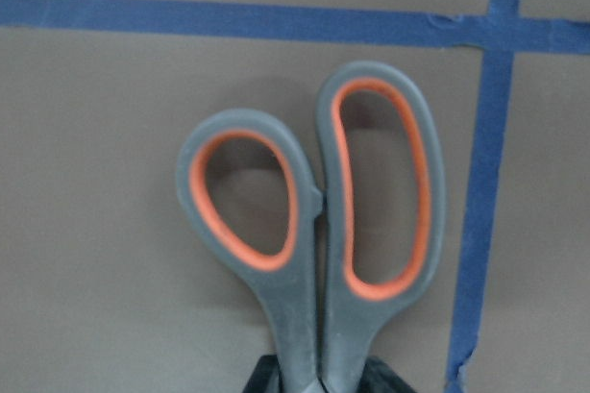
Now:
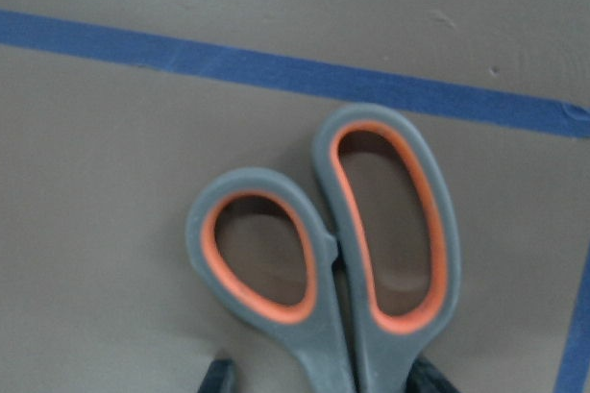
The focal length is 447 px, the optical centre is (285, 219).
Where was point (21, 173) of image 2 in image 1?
out of view
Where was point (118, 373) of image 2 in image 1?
[45, 321]
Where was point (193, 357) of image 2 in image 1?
[112, 299]
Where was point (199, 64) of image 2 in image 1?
[75, 18]
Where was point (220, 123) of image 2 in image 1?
[103, 72]
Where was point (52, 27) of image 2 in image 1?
out of view
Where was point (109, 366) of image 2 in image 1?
[36, 316]
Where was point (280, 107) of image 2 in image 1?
[157, 50]
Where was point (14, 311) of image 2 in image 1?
out of view
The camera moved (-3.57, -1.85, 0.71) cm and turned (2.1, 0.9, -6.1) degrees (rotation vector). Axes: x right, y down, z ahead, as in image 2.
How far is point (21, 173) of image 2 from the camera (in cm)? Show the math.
Same point in image 1: out of view, so can't triangulate
Depth ≈ 14.0 cm
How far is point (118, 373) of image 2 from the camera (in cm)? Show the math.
Same point in image 1: (45, 321)
Lens distortion: small
Corrected for the turn = (45, 321) rotated by (-2.1, -0.9, 6.1) degrees = (23, 312)
Parallax in x = 23 - 118 = -95 px
Pixels from centre = 23 - 285 = -262 px
Depth = (focal length × move right - pixels from centre × move ahead) / parallax = (447 × (-3.57) - (-262) × 0.71) / (-95) = (-1595.79 - (-186.02)) / (-95) = -1409.77 / (-95) = 14.8 cm
